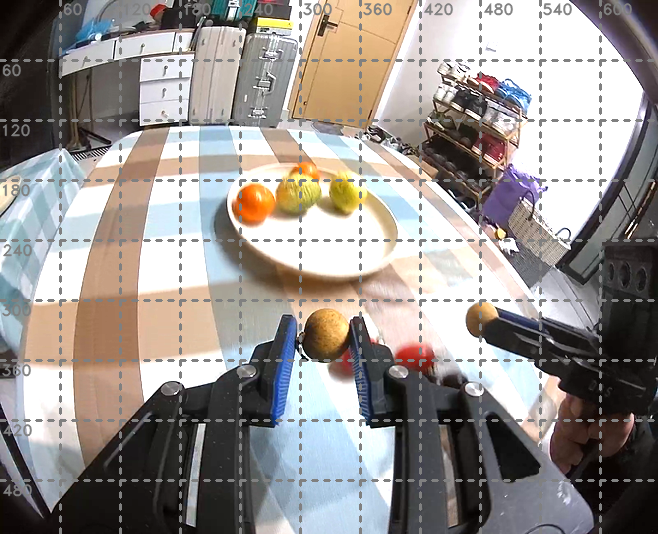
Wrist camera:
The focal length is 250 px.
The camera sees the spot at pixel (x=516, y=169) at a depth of 1119 mm.
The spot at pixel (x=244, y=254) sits 236 mm from the camera.
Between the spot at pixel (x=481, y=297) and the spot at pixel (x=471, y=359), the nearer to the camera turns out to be the spot at pixel (x=471, y=359).
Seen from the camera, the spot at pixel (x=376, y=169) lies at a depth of 484 mm.
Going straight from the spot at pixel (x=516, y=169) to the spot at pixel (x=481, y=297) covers 1386 mm.
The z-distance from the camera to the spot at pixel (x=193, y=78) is 1121 mm.
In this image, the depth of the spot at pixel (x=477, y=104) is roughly 1152 mm.
